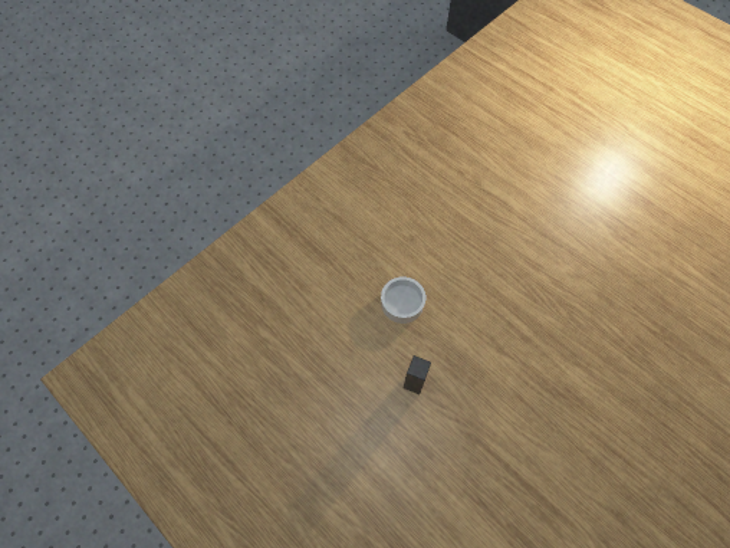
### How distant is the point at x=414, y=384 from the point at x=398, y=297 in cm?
12 centimetres

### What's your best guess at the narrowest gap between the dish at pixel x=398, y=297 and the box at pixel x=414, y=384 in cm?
6 centimetres

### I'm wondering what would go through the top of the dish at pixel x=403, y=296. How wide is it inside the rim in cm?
5 centimetres

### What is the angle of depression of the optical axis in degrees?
63°

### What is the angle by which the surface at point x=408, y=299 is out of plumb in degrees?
90°

